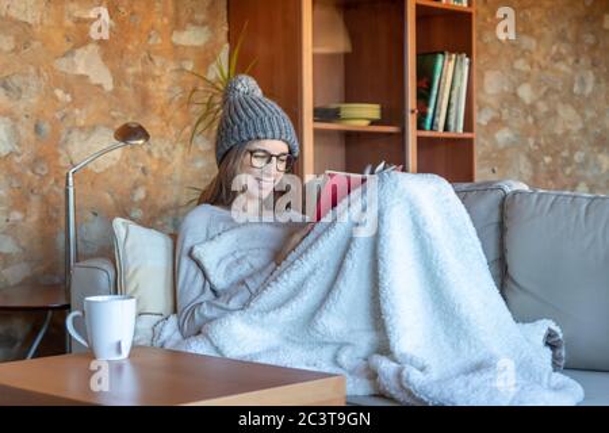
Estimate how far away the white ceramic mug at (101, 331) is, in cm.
156.0
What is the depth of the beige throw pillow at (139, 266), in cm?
221.5
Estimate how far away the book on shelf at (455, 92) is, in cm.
368.4
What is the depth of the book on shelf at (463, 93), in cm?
371.9
